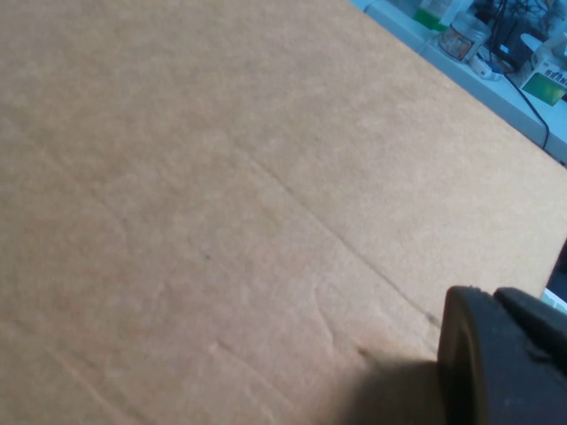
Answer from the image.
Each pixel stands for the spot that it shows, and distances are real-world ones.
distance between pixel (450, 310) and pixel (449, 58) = 74.3 cm
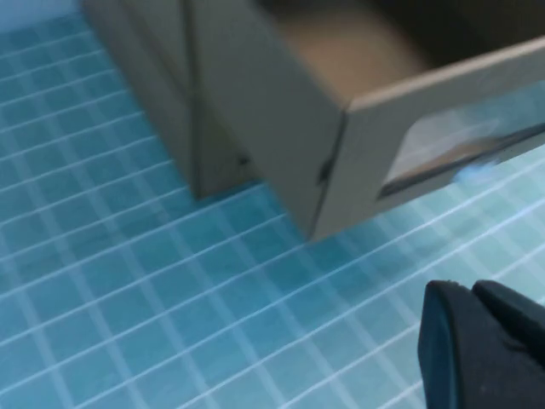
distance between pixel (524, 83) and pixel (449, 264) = 23.1 cm
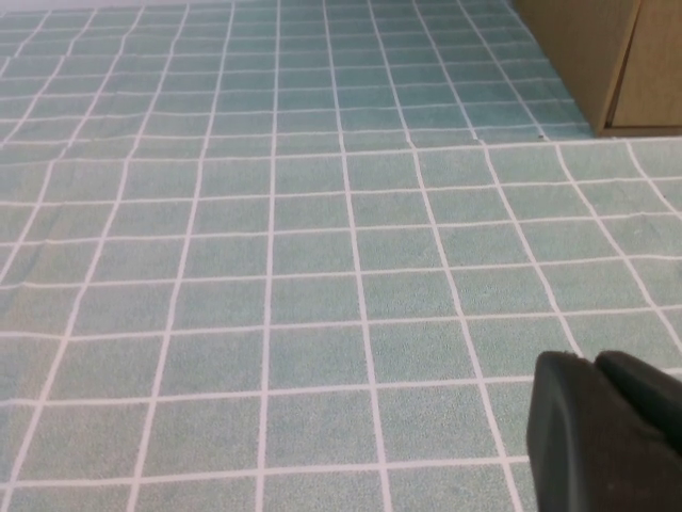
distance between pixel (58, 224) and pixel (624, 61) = 35.7 cm
